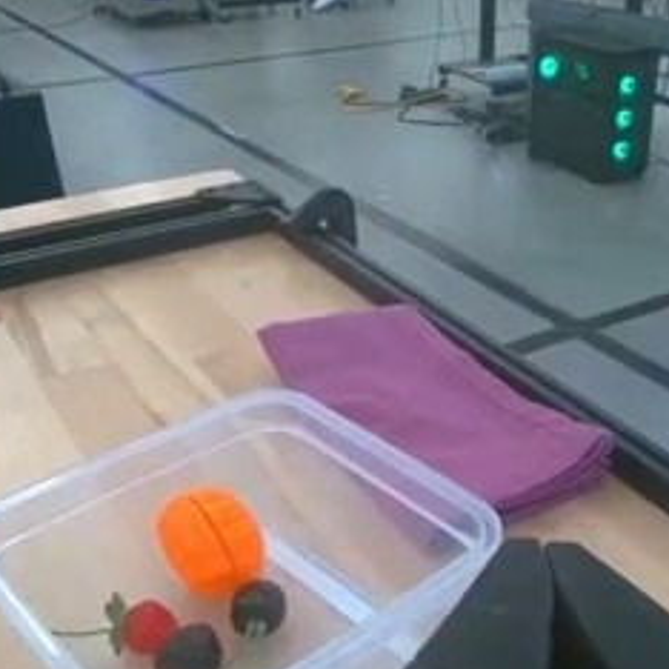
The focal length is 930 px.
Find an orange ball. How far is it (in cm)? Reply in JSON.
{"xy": [212, 541], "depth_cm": 40.7}
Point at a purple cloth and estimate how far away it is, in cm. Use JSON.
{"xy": [370, 358], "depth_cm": 60.0}
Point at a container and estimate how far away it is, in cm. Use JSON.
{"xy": [384, 538], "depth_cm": 45.6}
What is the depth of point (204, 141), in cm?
391.2
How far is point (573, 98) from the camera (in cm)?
347.2
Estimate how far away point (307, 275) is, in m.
0.75
